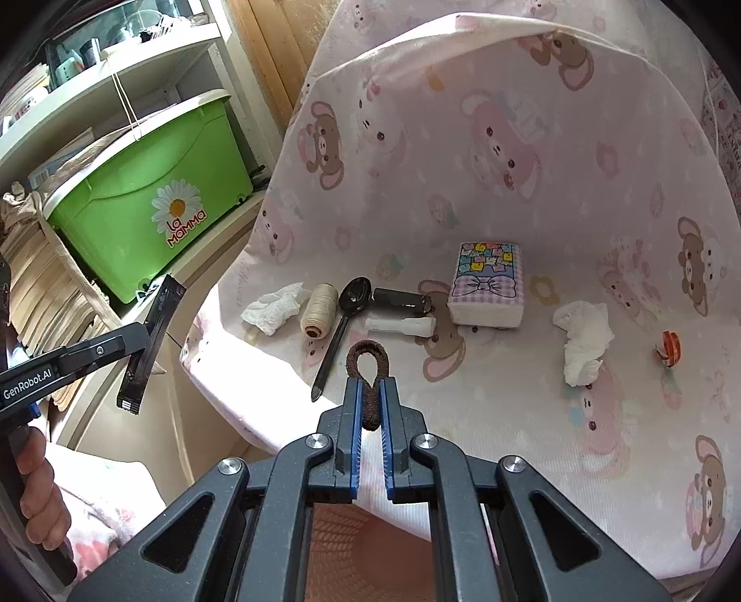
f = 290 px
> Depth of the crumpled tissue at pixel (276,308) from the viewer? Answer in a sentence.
Looking through the camera, the crumpled tissue at pixel (276,308) is about 264mm away.
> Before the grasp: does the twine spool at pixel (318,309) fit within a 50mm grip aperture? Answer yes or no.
Yes.
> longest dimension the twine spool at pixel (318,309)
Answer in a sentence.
The longest side of the twine spool at pixel (318,309) is approximately 50mm.
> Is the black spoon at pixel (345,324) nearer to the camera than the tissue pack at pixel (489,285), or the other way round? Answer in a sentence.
Between the tissue pack at pixel (489,285) and the black spoon at pixel (345,324), the lens is nearest to the tissue pack.
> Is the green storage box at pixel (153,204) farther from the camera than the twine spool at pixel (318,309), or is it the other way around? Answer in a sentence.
Between the green storage box at pixel (153,204) and the twine spool at pixel (318,309), the more distant from the lens is the green storage box.
